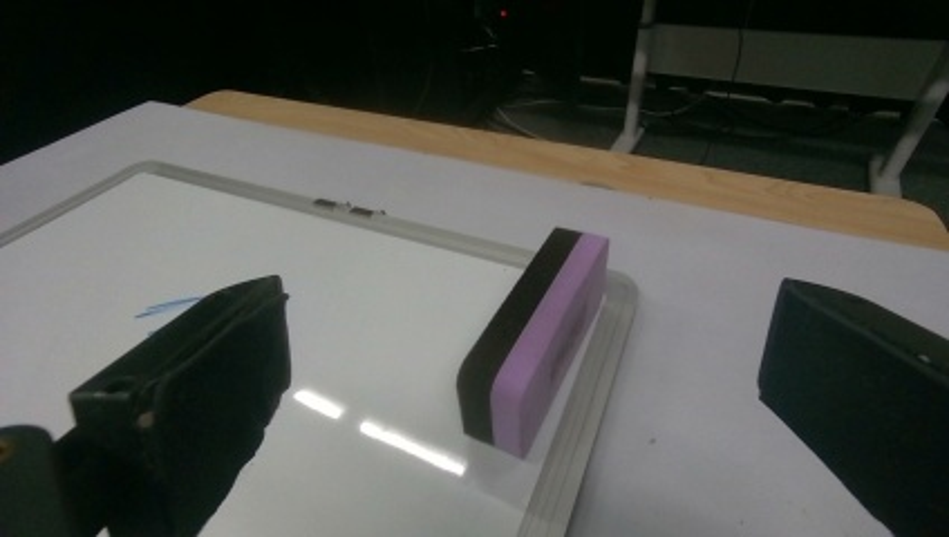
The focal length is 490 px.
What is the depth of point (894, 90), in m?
1.34
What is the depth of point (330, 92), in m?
1.42
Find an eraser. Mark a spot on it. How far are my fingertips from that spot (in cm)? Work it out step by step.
Where the fingertips would meet: at (512, 296), depth ~ 11.2 cm
Eraser: at (515, 363), depth ~ 18.8 cm
Forward = object depth - fingertip depth = 18.8 - 11.2 = 7.6 cm
Right of the fingertips ~ 0.7 cm
Down from the fingertips ~ 3.0 cm
Distance = sqrt(forward**2 + right**2 + down**2) = sqrt(7.6**2 + 0.7**2 + 3.0**2) = 8.2 cm
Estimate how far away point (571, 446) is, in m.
0.21
